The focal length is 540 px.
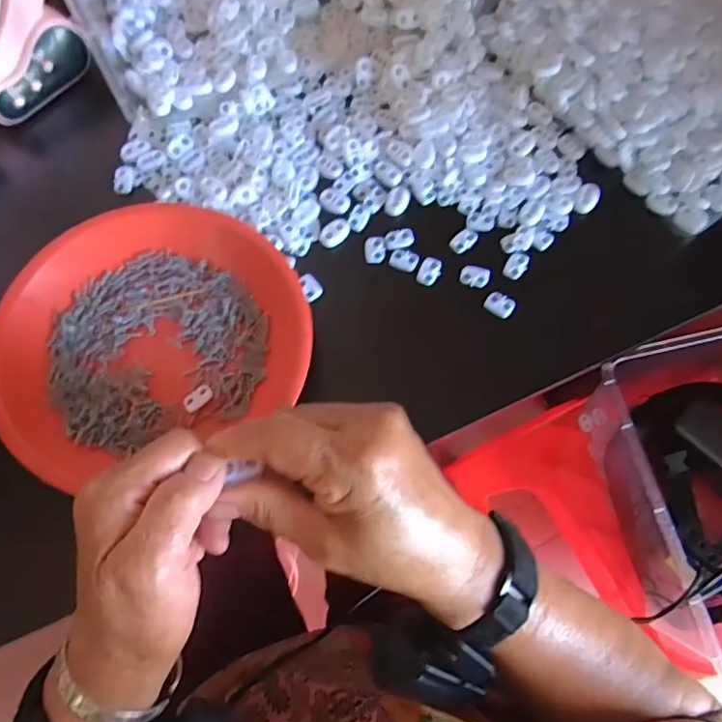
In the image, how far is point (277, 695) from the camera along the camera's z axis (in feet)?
1.036

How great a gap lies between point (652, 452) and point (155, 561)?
571 mm

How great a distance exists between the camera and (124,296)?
0.374m

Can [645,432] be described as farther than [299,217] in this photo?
Yes

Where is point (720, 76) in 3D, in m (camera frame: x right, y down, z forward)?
(0.268, -0.211, 0.405)

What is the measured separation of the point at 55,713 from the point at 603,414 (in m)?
0.563

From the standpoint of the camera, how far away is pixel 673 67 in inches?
16.01

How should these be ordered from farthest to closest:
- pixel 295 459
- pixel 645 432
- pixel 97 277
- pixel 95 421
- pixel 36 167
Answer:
pixel 645 432, pixel 36 167, pixel 97 277, pixel 95 421, pixel 295 459

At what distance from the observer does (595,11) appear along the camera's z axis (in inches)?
16.62

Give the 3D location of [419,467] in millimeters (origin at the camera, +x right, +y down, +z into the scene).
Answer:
(27, 48, 238)

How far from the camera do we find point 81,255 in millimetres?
368

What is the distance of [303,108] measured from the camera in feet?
1.398

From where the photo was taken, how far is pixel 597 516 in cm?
59.2

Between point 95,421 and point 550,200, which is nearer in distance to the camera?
point 95,421

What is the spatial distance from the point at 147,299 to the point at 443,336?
1.157 ft

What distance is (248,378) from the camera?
352 mm

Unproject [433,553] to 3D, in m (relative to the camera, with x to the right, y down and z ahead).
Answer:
(0.033, 0.086, 0.235)

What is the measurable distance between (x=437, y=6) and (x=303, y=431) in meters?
0.383

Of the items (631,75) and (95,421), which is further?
(631,75)

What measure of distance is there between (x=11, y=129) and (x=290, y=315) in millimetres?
283

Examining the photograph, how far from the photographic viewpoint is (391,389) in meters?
0.661

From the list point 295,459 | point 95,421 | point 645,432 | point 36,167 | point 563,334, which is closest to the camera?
point 295,459

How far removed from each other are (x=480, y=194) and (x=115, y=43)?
302 mm
